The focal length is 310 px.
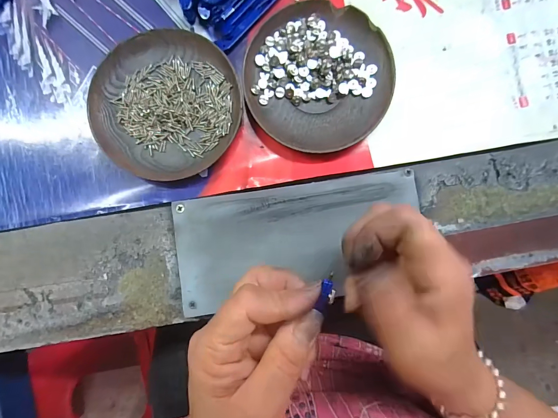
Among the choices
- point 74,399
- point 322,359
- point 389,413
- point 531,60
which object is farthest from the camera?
point 74,399

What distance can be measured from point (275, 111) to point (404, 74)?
11.2cm

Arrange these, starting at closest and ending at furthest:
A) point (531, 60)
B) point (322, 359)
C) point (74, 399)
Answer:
point (531, 60) → point (322, 359) → point (74, 399)

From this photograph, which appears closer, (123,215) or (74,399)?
(123,215)

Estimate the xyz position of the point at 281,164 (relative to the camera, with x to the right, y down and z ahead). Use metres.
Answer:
(0.001, -0.036, 0.253)

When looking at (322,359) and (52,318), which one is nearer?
(52,318)

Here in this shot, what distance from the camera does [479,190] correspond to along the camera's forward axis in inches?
10.45

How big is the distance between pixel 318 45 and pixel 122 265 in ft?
0.776

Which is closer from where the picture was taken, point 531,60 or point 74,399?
point 531,60

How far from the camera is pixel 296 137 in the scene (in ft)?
0.806

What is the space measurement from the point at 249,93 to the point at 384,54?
4.32 inches

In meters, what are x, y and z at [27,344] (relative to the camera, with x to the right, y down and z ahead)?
(-0.210, 0.113, 0.243)

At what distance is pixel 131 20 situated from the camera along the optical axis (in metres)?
0.254

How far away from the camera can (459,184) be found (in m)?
0.265

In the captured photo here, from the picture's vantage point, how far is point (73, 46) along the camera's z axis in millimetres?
251

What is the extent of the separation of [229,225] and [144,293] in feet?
0.306

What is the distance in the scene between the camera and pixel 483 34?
0.267 m

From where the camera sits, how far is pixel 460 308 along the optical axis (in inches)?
6.43

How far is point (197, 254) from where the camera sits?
0.243m

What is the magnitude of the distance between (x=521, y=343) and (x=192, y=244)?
118.8cm

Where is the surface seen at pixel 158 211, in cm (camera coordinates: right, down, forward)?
(-10.2, 0.2, 25.2)

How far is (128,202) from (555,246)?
352 millimetres

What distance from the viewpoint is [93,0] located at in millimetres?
252
